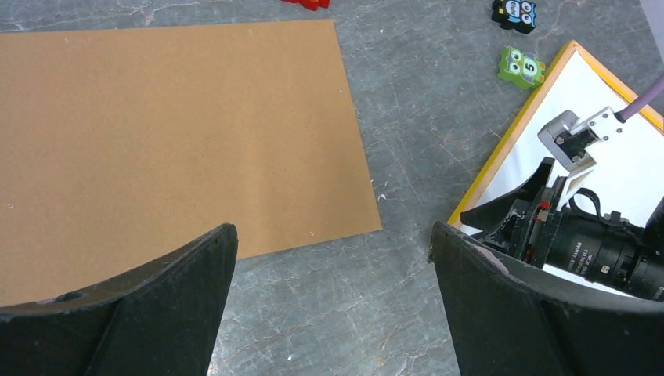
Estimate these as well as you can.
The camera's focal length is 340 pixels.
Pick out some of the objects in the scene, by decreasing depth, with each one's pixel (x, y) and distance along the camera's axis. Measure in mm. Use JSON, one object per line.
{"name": "green owl toy", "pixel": [524, 70], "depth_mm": 514}
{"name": "brown cardboard sheet", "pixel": [120, 150], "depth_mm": 381}

